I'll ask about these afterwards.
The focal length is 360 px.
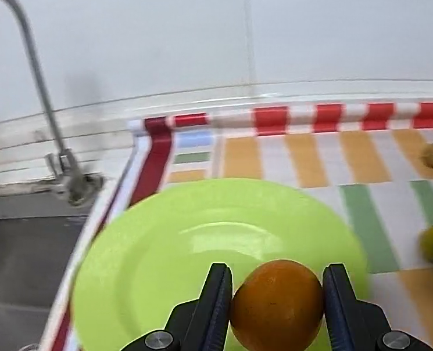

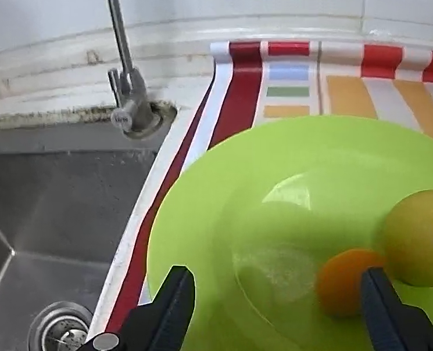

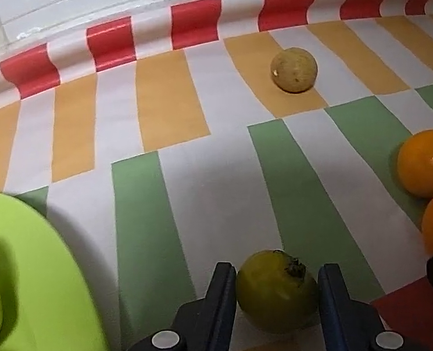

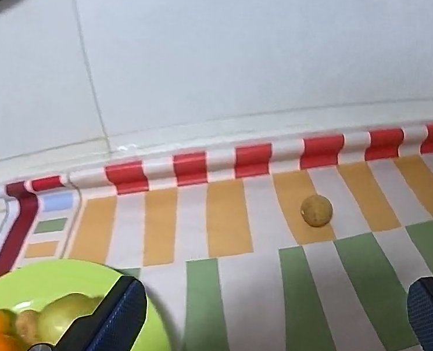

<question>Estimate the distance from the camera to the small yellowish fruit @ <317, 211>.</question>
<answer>298 mm</answer>
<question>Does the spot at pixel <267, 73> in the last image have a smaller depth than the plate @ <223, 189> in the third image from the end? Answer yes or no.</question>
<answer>no</answer>
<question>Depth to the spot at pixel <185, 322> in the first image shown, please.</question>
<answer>94 mm</answer>
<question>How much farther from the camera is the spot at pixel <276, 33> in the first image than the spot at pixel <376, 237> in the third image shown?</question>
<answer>244 mm</answer>
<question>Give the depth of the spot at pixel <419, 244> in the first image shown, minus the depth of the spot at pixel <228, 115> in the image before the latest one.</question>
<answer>54 mm</answer>
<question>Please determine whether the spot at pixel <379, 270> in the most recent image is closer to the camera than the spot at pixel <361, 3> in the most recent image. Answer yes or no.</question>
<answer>yes</answer>
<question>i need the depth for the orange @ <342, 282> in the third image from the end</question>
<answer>149 mm</answer>
